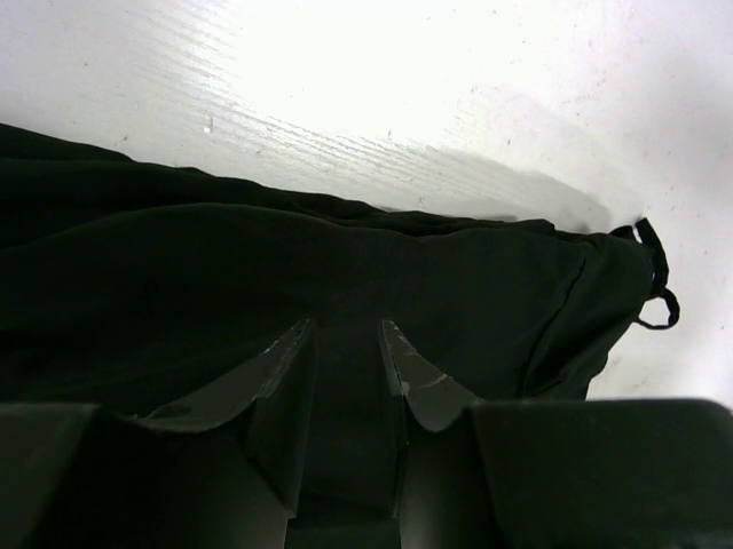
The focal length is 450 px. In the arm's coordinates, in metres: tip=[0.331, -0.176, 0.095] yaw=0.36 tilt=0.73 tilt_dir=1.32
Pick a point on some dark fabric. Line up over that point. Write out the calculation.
Dark fabric: at (229, 263)
Where the gripper would land: (303, 287)
Gap right in the picture ~ -0.030 m
Gap up in the picture ~ 0.014 m
Picture right, in the arm's axes = (cos(yaw), sin(yaw)) = (cos(0.36), sin(0.36)) = (0.936, 0.352)
Picture up, in the arm's axes = (-sin(yaw), cos(yaw)) = (-0.352, 0.936)
Move = gap right * picture right + gap up * picture up = -0.030 * (0.936, 0.352) + 0.014 * (-0.352, 0.936) = (-0.033, 0.003) m
New position = tip + move = (0.331, -0.176) + (-0.033, 0.003) = (0.298, -0.173) m
Distance to move = sqrt((-0.033)**2 + 0.003**2) = 0.033 m
Lined up to begin with (within 0.02 m)? 0.033 >= 0.02, so no
